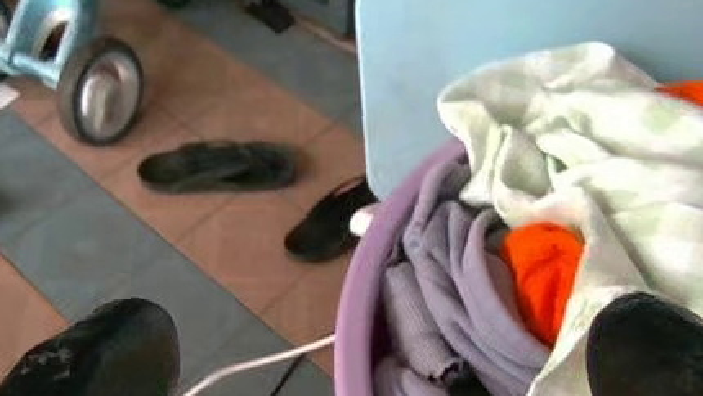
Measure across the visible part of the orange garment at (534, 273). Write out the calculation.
Physical size ≈ 4.0 cm
Edge pixels: (521, 317), (550, 222)
Apparent size = √((550 - 521)² + (317 - 222)²) = 99 px
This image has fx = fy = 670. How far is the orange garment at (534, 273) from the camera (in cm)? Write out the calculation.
Distance from the camera = focal length × physical size / apparent size = 670 × 4.0 / 99 = 27.1 cm
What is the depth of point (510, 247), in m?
0.27
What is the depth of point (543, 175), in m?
0.29
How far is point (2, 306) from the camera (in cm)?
93.5
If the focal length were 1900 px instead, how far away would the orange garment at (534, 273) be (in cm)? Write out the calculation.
Distance from the camera = focal length × physical size / apparent size = 1900 × 4.0 / 99 = 76.8 cm
